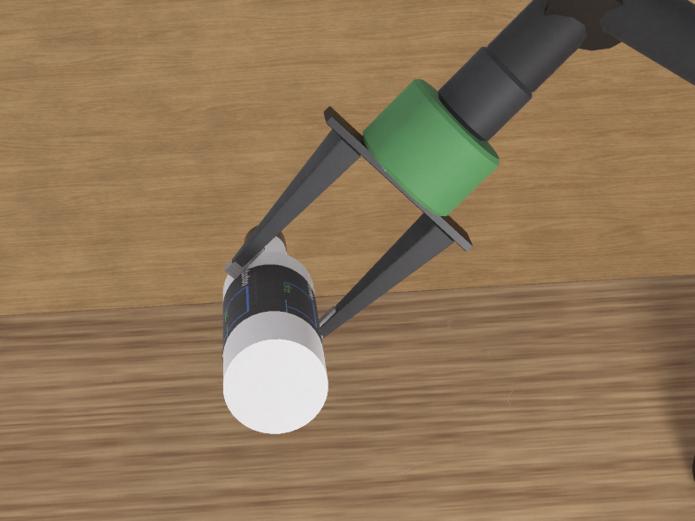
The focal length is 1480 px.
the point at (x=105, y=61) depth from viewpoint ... 200 cm
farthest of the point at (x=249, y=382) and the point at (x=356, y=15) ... the point at (x=356, y=15)
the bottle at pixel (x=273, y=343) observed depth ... 84 cm
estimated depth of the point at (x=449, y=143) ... 88 cm
